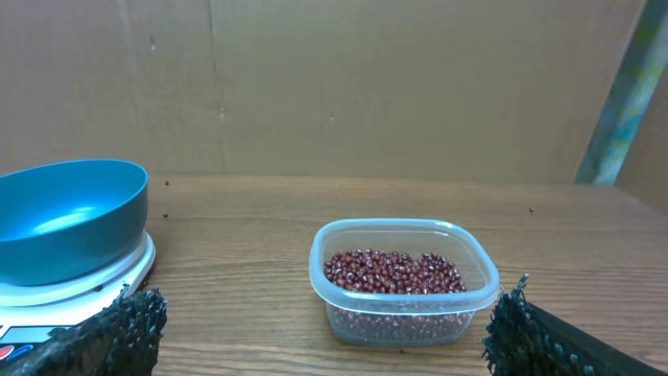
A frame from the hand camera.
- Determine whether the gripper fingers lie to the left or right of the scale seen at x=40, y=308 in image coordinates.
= right
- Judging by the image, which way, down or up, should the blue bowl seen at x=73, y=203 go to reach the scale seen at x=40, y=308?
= down
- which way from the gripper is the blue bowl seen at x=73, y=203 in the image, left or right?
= left
